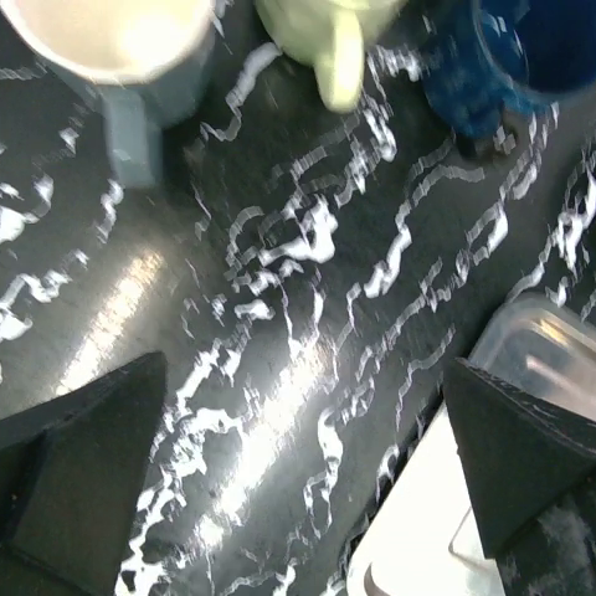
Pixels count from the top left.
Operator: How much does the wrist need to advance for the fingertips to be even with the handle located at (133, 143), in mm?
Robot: 100 millimetres more.
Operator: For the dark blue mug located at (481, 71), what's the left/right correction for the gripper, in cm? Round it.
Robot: Best guess: 9 centimetres right.
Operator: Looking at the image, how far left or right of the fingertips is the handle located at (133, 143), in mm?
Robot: Maybe 74 millimetres left.
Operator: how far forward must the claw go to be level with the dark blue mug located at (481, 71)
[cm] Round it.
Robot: Approximately 18 centimetres.
